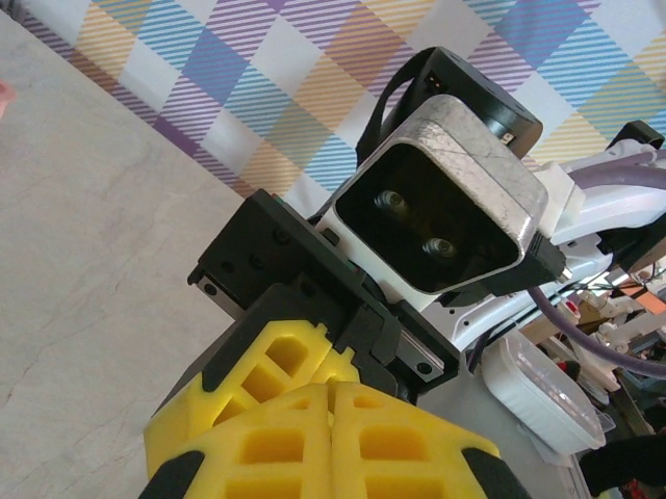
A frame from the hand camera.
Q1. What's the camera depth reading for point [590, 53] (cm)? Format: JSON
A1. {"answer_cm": 57.2}

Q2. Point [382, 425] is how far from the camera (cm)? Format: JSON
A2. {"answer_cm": 7.1}

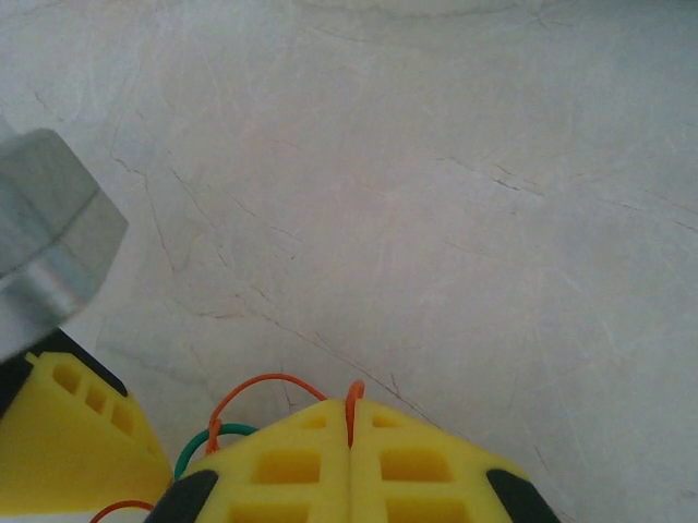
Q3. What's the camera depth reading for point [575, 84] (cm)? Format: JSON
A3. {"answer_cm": 14.8}

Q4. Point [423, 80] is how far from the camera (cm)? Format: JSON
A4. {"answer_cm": 17.1}

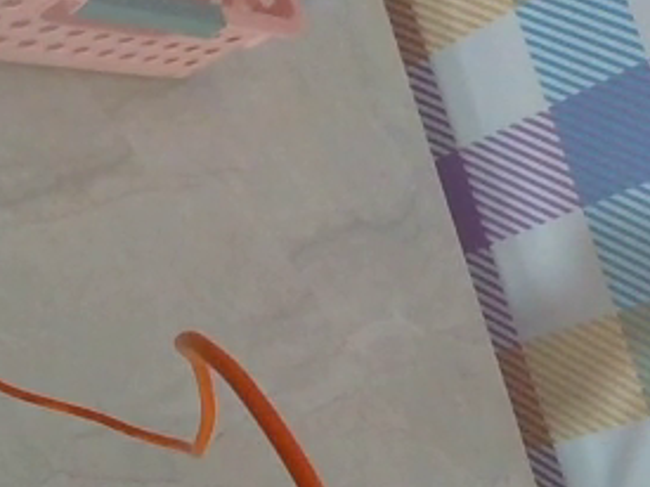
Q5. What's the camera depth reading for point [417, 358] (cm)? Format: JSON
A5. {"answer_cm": 61.5}

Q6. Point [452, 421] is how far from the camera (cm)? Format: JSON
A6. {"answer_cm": 62.3}

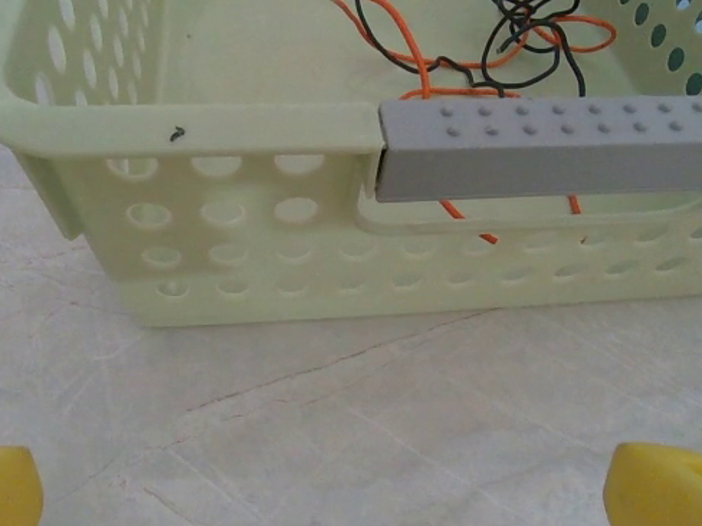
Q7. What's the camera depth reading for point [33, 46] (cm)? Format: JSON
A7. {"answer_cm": 10.0}

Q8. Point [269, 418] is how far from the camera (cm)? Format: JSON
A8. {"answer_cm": 14.4}

